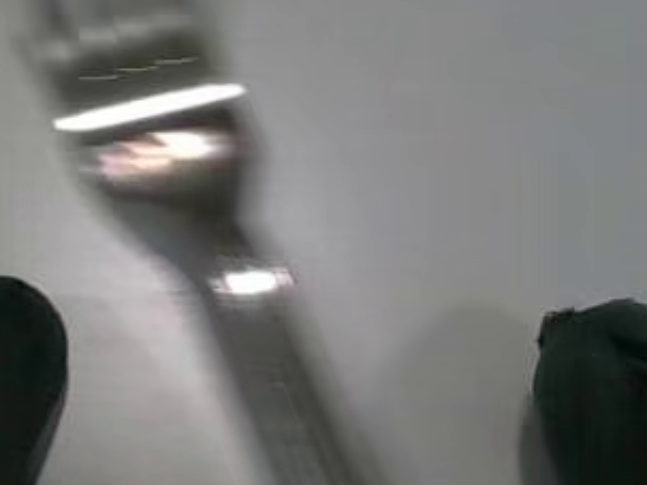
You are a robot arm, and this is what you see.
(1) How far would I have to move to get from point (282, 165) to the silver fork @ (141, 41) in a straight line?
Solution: 1.1 in
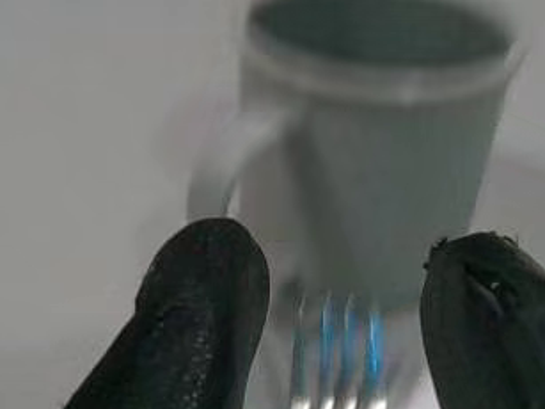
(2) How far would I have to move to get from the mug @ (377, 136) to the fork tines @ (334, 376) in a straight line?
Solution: 2.4 in
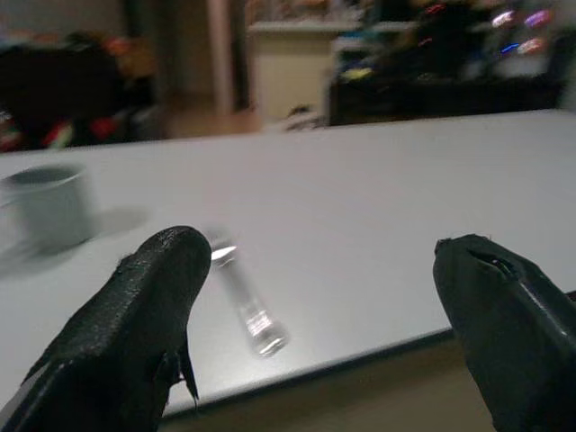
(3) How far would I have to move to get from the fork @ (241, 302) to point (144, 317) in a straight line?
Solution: 9.7 in
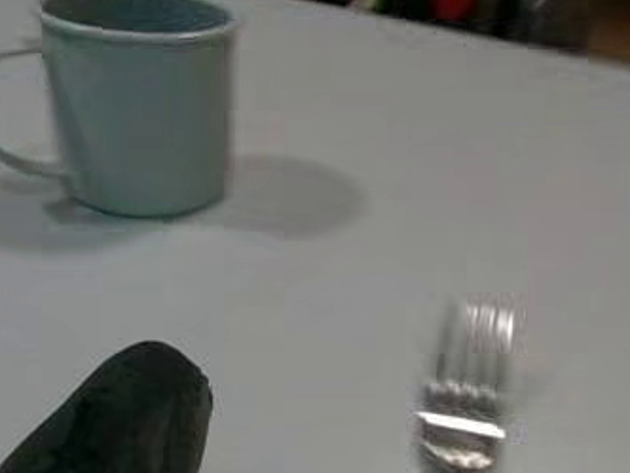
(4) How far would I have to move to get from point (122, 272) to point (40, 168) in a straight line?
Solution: 3.0 in
